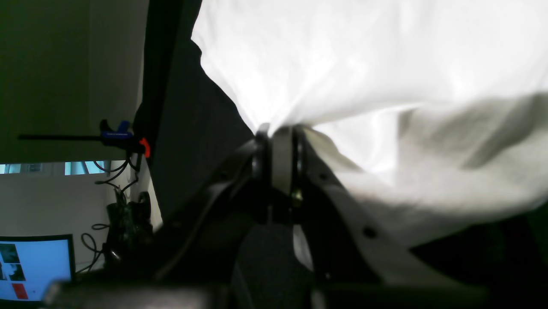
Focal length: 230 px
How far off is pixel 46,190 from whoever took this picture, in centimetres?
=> Pixel 46,190 sits about 191.4 cm away.
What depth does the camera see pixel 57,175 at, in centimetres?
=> Roughly 207.5 cm from the viewpoint.
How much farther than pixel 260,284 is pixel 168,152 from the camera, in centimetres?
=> It's 22.4 cm farther away.
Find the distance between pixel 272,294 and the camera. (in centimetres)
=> About 19.5 cm from the camera.
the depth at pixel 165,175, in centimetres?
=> Approximately 44.9 cm.
